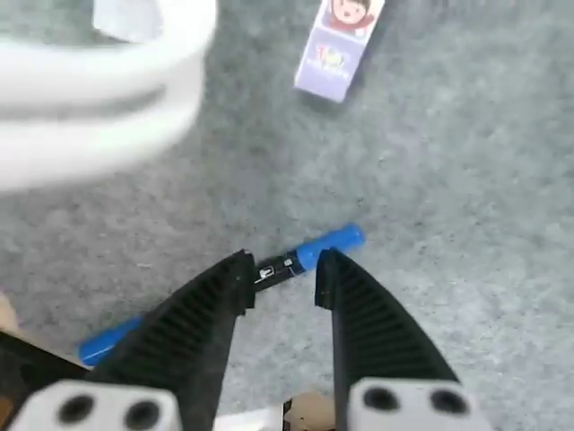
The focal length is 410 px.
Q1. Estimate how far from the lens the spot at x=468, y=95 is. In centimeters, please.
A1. about 13cm

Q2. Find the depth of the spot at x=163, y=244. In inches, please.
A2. about 7in

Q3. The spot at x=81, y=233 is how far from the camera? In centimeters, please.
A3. about 16cm

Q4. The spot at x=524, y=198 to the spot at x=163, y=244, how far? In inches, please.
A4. about 5in

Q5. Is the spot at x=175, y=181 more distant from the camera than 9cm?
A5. yes

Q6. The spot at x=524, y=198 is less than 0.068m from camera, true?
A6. no

